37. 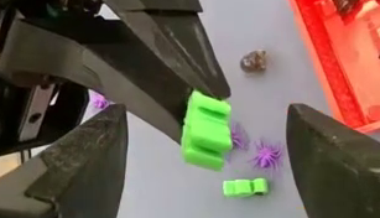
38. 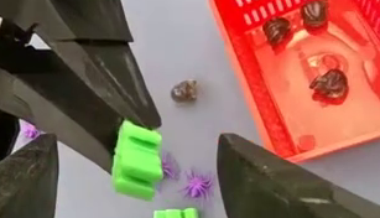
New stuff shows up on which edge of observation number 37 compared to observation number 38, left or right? Left.
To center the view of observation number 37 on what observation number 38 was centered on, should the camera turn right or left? Right.
